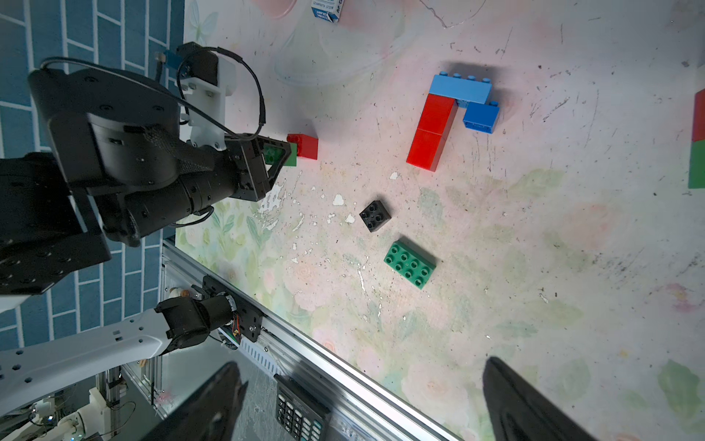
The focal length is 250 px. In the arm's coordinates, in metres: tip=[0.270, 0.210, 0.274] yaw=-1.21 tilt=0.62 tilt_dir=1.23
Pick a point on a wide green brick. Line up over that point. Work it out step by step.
Wide green brick: pixel (409, 264)
Where the gripper would land: (454, 254)
Gap right in the picture: about -0.052 m
Gap up in the picture: about -0.014 m
Picture right, in the arm's axes = (cos(yaw), sin(yaw)) = (cos(-1.21), sin(-1.21)) = (0.353, -0.936)
Picture up, in the arm's axes = (-sin(yaw), cos(yaw)) = (0.936, 0.353)
Move = gap right * picture right + gap up * picture up = -0.052 * (0.353, -0.936) + (-0.014) * (0.936, 0.353) = (-0.031, 0.044) m
Goal = tip + move = (0.270, 0.210) + (-0.031, 0.044) = (0.239, 0.254) m
Length of the move = sqrt((-0.031)^2 + 0.044^2) = 0.054 m
Lined up already (within 0.02 m)? 0.054 >= 0.02, so no
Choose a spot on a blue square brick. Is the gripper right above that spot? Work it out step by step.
Blue square brick: pixel (481, 117)
Where the gripper would land: (454, 254)
Gap right in the picture: about 0.027 m
Gap up in the picture: about 0.149 m
Picture right, in the arm's axes = (cos(yaw), sin(yaw)) = (cos(-1.21), sin(-1.21)) = (0.353, -0.936)
Picture up, in the arm's axes = (-sin(yaw), cos(yaw)) = (0.936, 0.353)
Move = gap right * picture right + gap up * picture up = 0.027 * (0.353, -0.936) + 0.149 * (0.936, 0.353) = (0.149, 0.027) m
Goal = tip + move = (0.270, 0.210) + (0.149, 0.027) = (0.419, 0.237) m
Length of the move = sqrt(0.149^2 + 0.027^2) = 0.151 m
Lined up (within 0.02 m)? 0.151 >= 0.02, so no
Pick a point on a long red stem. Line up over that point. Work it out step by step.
Long red stem: pixel (431, 131)
Where the gripper would land: (454, 254)
Gap right in the picture: about -0.025 m
Gap up in the picture: about 0.141 m
Picture right, in the arm's axes = (cos(yaw), sin(yaw)) = (cos(-1.21), sin(-1.21)) = (0.353, -0.936)
Picture up, in the arm's axes = (-sin(yaw), cos(yaw)) = (0.936, 0.353)
Move = gap right * picture right + gap up * picture up = -0.025 * (0.353, -0.936) + 0.141 * (0.936, 0.353) = (0.123, 0.073) m
Goal = tip + move = (0.270, 0.210) + (0.123, 0.073) = (0.393, 0.283) m
Length of the move = sqrt(0.123^2 + 0.073^2) = 0.143 m
Lined up already (within 0.02 m)? 0.143 >= 0.02, so no
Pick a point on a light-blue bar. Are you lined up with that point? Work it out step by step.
Light-blue bar: pixel (460, 89)
Where the gripper would land: (454, 254)
Gap right in the picture: about 0.006 m
Gap up in the picture: about 0.180 m
Picture right, in the arm's axes = (cos(yaw), sin(yaw)) = (cos(-1.21), sin(-1.21)) = (0.353, -0.936)
Picture up, in the arm's axes = (-sin(yaw), cos(yaw)) = (0.936, 0.353)
Move = gap right * picture right + gap up * picture up = 0.006 * (0.353, -0.936) + 0.180 * (0.936, 0.353) = (0.171, 0.058) m
Goal = tip + move = (0.270, 0.210) + (0.171, 0.058) = (0.441, 0.268) m
Length of the move = sqrt(0.171^2 + 0.058^2) = 0.181 m
Lined up (within 0.02 m)? 0.181 >= 0.02, so no
